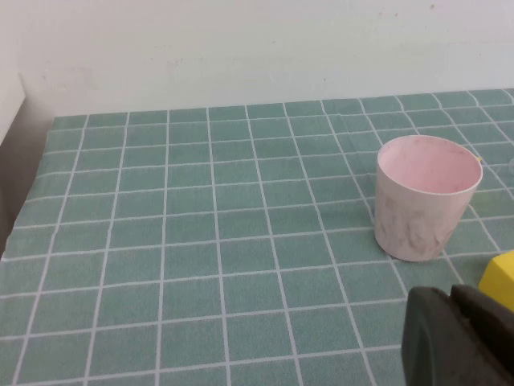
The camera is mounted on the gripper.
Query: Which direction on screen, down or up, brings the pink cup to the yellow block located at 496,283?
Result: down
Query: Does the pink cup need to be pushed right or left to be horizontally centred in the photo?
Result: left
